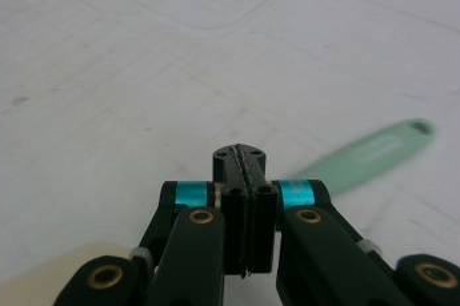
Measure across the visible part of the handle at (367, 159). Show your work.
Real size ≈ 1.8 cm
Opposite edges: (358, 140), (376, 176)
Size in the image = √((376 - 358)² + (176 - 140)²) = 40 px
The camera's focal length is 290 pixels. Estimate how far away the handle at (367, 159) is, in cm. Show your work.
Depth = focal length × real size / size in the image = 290 × 1.8 / 40 = 13.1 cm
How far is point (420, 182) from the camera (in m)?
0.12
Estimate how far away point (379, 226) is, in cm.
11.1
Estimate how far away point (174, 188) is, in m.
0.08
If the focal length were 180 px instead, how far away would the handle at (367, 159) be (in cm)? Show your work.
Depth = focal length × real size / size in the image = 180 × 1.8 / 40 = 8.1 cm
